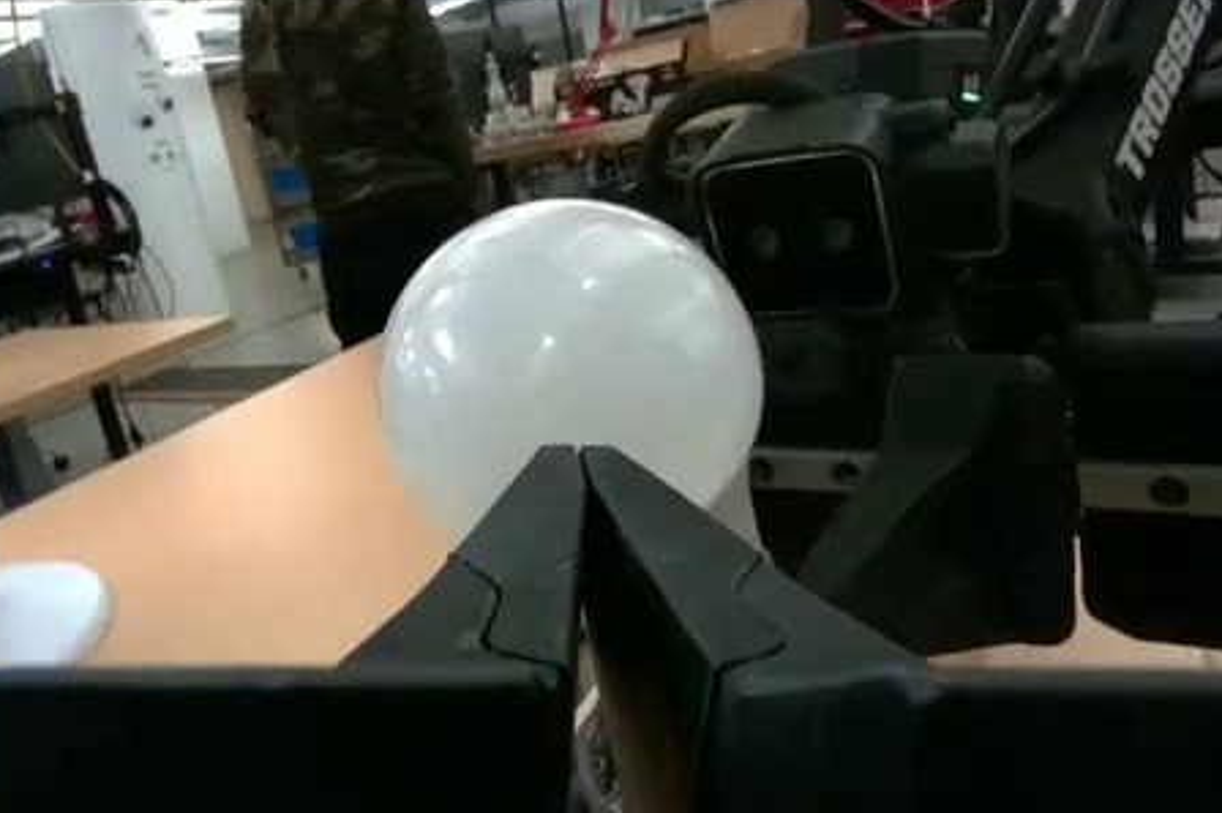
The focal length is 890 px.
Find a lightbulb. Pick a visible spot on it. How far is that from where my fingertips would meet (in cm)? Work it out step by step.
Where the fingertips would meet: pixel (580, 484), depth ≈ 11.0 cm
Lightbulb: pixel (574, 339), depth ≈ 13.3 cm
Ahead = object depth − fingertip depth = 13.3 − 11.0 = 2.3 cm
Right of the fingertips ≈ 0.1 cm
Down from the fingertips ≈ -1.8 cm
Straight-line distance = √(ahead² + right² + down²) = √(2.3² + 0.1² + (-1.8)²) = 2.9 cm
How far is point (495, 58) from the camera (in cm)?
280.3
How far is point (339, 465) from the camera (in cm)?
89.6
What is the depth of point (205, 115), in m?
5.464
